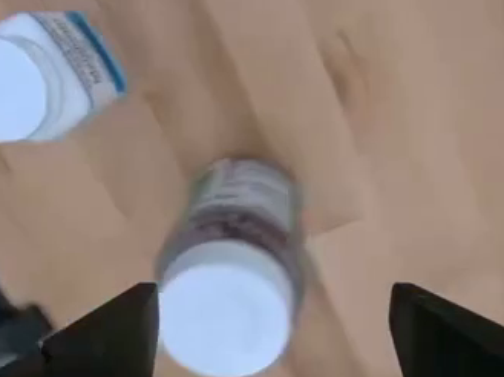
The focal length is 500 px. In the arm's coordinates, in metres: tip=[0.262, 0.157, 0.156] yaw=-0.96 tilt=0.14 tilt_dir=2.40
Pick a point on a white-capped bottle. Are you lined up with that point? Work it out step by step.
White-capped bottle: pixel (225, 293)
Going straight down, the gripper lands at: (299, 131)
Gap right in the image ≈ -0.022 m
Gap up in the image ≈ -0.033 m
Image right, in the arm's axes = (cos(yaw), sin(yaw)) = (cos(-0.96), sin(-0.96)) = (0.574, -0.819)
Image up, in the arm's axes = (-sin(yaw), cos(yaw)) = (0.819, 0.574)
Move = gap right × image right + gap up × image up = -0.022 × (0.574, -0.819) + (-0.033) × (0.819, 0.574) = (-0.040, -0.001) m
Goal = tip + move = (0.262, 0.157) + (-0.040, -0.001) = (0.222, 0.156) m
Length of the move = √((-0.040)² + (-0.001)²) = 0.040 m
Lined up (within 0.02 m)? 0.040 ≥ 0.02, so no
